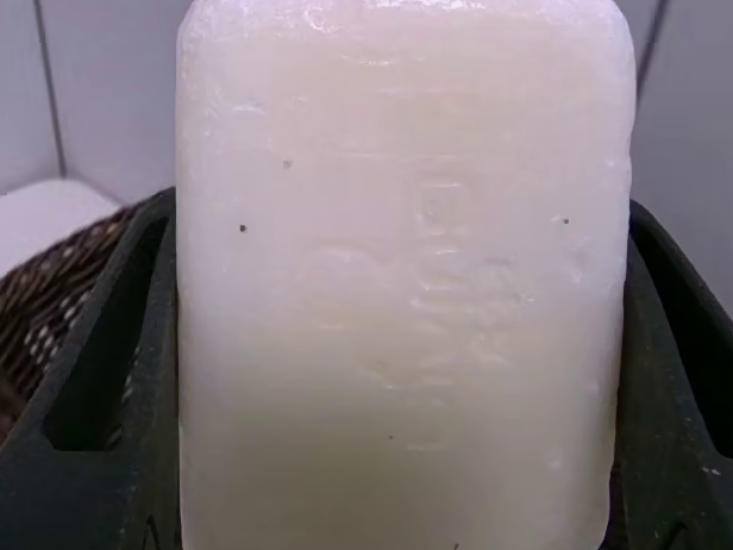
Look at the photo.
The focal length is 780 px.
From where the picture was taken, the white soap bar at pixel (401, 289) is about 4.2 in away.
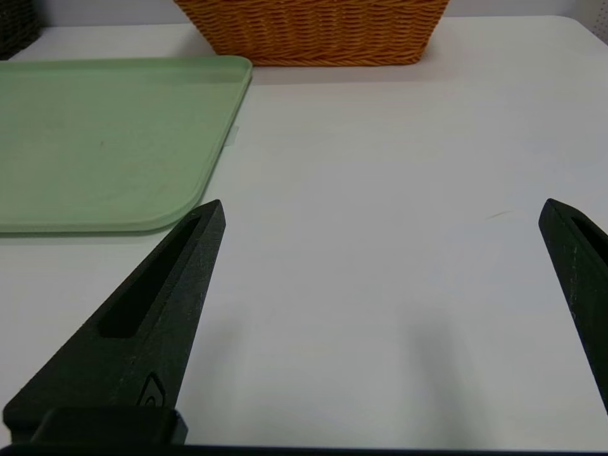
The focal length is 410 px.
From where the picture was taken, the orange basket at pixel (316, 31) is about 16.2 in away.
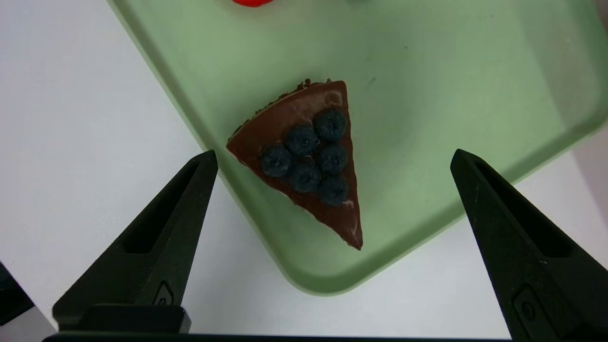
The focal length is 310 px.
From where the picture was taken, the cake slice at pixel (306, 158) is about 6.4 in away.
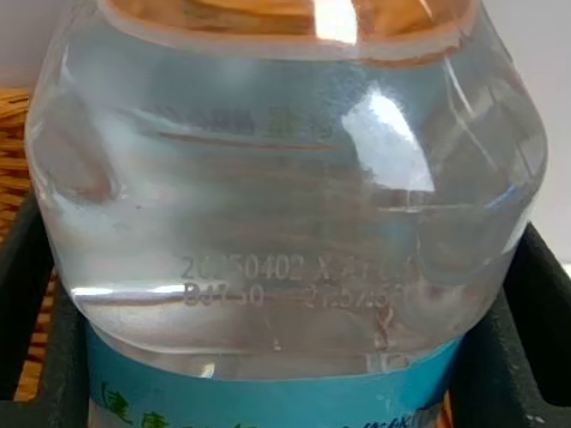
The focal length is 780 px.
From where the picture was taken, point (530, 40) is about 8.3 in away.
